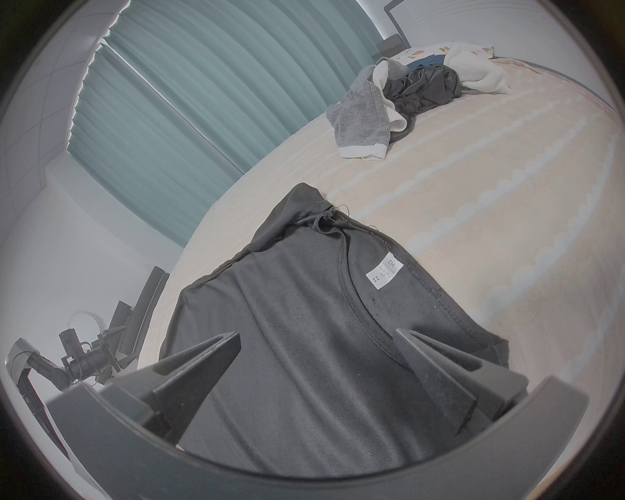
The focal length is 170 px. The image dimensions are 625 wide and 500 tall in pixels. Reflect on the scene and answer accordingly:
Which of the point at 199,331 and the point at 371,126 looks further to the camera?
the point at 199,331

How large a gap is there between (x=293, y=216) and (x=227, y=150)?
5.296ft

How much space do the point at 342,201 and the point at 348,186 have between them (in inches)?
1.24

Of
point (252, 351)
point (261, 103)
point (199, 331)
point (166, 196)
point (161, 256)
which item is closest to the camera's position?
point (252, 351)

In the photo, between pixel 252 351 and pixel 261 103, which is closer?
pixel 252 351

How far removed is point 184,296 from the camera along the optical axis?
409 millimetres

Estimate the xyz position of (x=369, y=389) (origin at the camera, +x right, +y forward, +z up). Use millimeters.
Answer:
(40, 94, -97)

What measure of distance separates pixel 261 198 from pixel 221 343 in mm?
466

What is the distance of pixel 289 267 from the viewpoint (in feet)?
0.713

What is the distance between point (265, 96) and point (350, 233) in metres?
1.546

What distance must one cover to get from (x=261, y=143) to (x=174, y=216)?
153.5 cm

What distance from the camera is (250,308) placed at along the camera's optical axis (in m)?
0.220

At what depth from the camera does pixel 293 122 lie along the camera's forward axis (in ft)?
4.019

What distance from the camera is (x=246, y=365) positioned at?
16.8cm

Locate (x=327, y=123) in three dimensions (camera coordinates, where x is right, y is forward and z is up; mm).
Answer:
(65, 602, 527)

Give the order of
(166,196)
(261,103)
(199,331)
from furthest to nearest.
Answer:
(166,196), (261,103), (199,331)

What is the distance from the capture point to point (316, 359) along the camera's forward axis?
0.426 ft

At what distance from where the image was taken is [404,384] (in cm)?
8.3

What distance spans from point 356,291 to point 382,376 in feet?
0.243

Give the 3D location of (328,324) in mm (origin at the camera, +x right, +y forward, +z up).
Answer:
(15, 144, -67)

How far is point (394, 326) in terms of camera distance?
4.44 inches

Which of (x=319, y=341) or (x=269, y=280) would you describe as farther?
(x=269, y=280)

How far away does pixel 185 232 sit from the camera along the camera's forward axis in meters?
2.058
